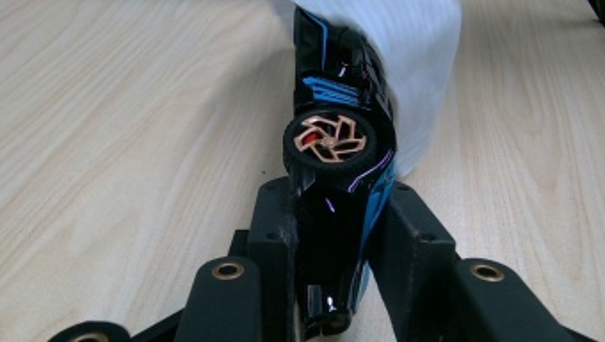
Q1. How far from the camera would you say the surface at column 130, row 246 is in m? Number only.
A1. 0.144

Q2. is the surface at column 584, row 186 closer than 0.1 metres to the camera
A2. no

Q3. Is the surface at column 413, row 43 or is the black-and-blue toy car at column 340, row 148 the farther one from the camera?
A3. surface at column 413, row 43

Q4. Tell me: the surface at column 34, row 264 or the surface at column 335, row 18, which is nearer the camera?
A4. surface at column 335, row 18

